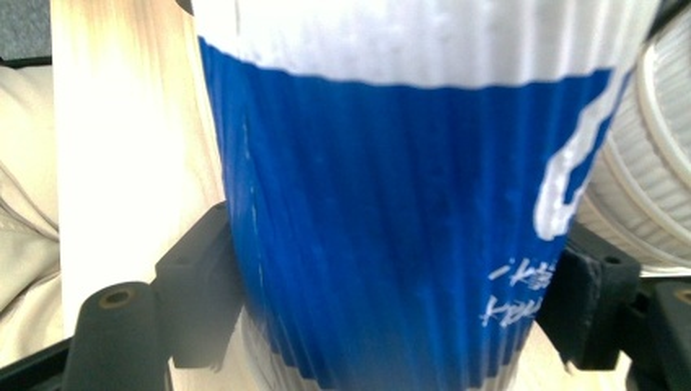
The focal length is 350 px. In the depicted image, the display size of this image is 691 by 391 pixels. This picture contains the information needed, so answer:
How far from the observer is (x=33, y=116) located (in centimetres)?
26.9

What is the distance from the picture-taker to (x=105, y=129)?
0.677 feet

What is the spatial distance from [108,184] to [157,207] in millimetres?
32

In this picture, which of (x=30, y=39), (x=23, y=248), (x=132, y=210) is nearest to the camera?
(x=132, y=210)

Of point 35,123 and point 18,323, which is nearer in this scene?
point 18,323

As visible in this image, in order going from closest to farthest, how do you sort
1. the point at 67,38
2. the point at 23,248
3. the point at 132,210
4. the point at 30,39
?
the point at 132,210 → the point at 67,38 → the point at 23,248 → the point at 30,39

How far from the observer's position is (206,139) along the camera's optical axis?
20.7 cm

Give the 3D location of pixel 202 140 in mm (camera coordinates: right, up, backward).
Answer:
(-83, 32, -207)

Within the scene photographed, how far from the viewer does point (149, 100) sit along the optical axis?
0.696 feet

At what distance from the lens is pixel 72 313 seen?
180 millimetres

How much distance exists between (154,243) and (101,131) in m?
0.077

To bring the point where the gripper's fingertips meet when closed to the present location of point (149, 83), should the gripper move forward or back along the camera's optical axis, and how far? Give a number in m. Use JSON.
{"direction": "forward", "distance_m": 0.103}

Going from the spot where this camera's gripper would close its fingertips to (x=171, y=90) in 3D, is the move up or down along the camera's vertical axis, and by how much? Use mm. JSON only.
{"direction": "up", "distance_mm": 73}

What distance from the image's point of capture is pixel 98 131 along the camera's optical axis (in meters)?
0.206

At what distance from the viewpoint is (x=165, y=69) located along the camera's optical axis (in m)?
0.218

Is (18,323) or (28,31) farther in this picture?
(28,31)

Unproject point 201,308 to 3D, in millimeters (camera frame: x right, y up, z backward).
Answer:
(-27, -21, -66)

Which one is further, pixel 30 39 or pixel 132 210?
pixel 30 39

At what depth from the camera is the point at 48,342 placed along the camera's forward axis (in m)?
0.240

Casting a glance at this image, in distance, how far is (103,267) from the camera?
7.32 inches

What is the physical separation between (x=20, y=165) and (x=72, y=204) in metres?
0.117

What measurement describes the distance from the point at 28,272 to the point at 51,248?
0.025m

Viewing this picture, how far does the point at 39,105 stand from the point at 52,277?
0.134 meters

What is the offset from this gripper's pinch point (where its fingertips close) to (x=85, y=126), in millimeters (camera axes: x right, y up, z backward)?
(-161, 49, -94)

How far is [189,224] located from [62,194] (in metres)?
0.074

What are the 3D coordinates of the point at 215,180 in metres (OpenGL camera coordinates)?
(-0.073, 0.009, -0.201)

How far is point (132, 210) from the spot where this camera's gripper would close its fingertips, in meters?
0.150
